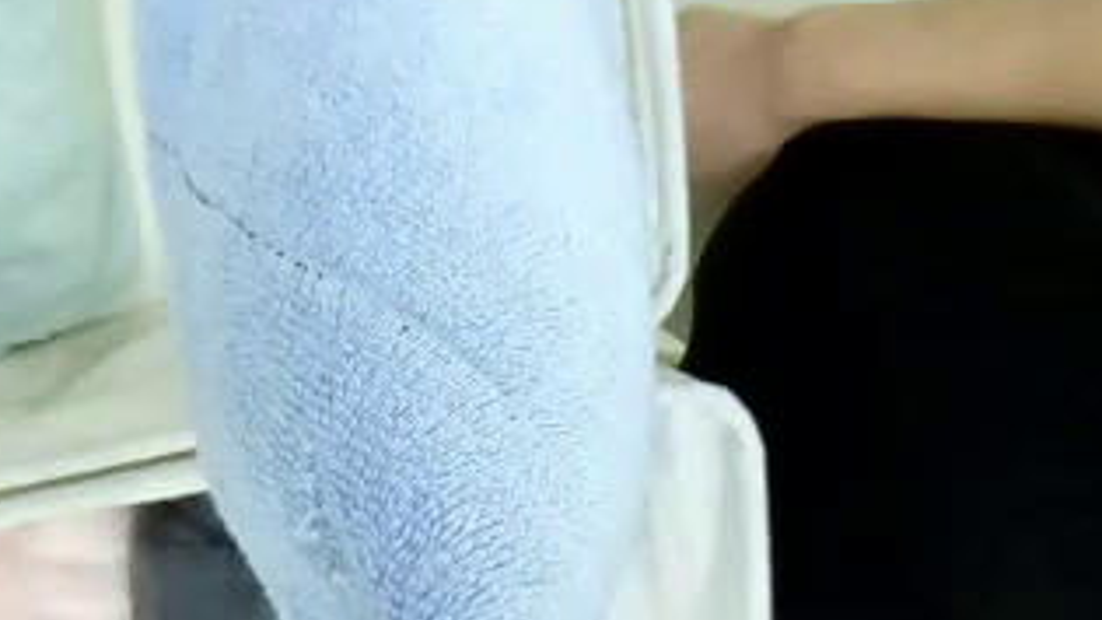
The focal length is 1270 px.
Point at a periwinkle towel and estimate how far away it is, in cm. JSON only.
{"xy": [383, 64], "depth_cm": 14.5}
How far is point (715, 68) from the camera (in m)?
0.585
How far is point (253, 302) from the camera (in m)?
0.143
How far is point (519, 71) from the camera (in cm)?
14.6
